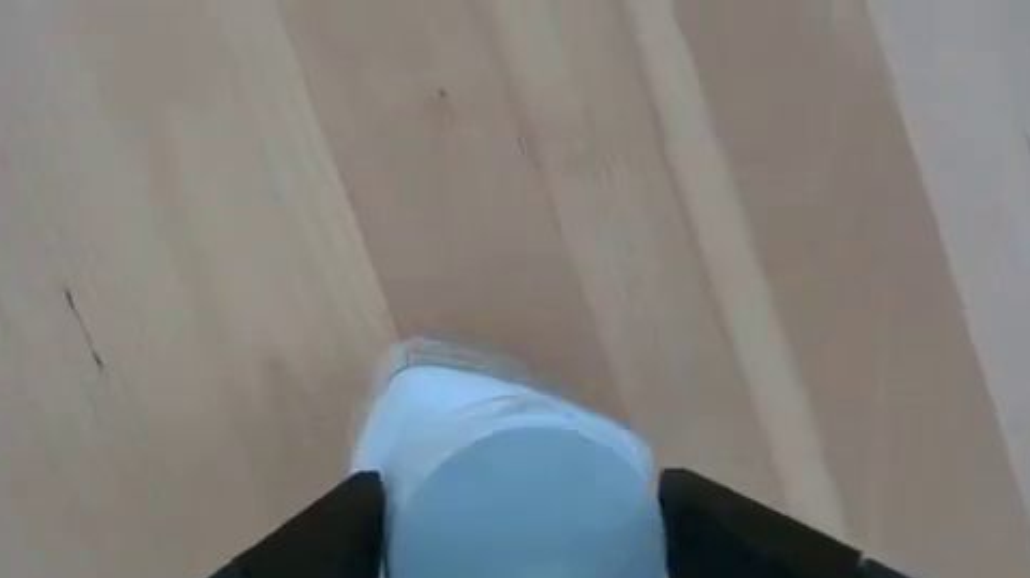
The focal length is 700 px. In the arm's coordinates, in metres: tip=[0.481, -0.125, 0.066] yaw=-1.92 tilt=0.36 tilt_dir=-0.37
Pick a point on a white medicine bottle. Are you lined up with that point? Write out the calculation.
White medicine bottle: pixel (517, 548)
Spot straight below the gripper: (525, 500)
Offset right in the image ≈ -0.002 m
Offset up in the image ≈ -0.003 m
Image right, in the arm's axes = (cos(yaw), sin(yaw)) = (cos(-1.92), sin(-1.92)) = (-0.342, -0.940)
Image up, in the arm's axes = (-sin(yaw), cos(yaw)) = (0.940, -0.342)
Move = offset right * image right + offset up * image up = -0.002 * (-0.342, -0.940) + (-0.003) * (0.940, -0.342) = (-0.002, 0.003) m
New position = tip + move = (0.481, -0.125) + (-0.002, 0.003) = (0.479, -0.122) m
Length of the move = sqrt((-0.002)^2 + 0.003^2) = 0.004 m
Lined up (within 0.02 m)? 0.004 < 0.02, so yes
